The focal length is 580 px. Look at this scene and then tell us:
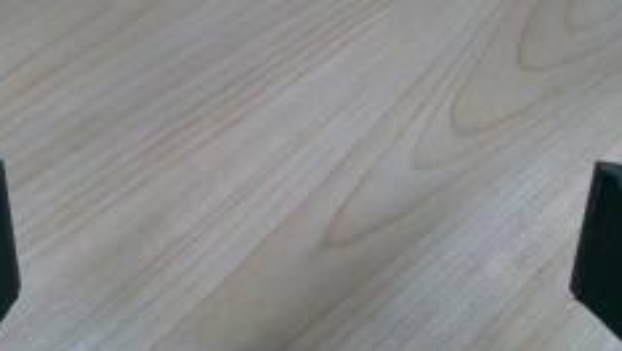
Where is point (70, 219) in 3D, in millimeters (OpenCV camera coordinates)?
(-56, 10, 130)

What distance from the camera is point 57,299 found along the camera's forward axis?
11.8 cm

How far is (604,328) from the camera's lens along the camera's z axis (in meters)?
0.109

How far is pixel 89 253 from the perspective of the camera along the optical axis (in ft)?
0.408

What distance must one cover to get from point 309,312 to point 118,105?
0.077 meters

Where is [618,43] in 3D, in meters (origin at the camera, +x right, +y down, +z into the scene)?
(0.074, -0.032, 0.150)

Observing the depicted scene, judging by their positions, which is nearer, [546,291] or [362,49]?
[546,291]

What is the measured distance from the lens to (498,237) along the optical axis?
12.1 cm

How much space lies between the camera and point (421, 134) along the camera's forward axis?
0.138 m

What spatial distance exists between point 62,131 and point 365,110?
7.9 cm

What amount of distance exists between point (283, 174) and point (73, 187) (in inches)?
2.03

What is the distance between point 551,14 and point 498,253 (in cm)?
7.5

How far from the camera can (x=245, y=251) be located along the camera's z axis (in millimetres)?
123

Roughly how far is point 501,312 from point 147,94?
10.0 centimetres

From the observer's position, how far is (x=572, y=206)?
0.124m

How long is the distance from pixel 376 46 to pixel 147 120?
6.4 centimetres

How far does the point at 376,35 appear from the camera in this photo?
0.159 m

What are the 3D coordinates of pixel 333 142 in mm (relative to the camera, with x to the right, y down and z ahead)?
(5, -8, 138)

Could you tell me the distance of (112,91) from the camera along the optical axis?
0.502 ft
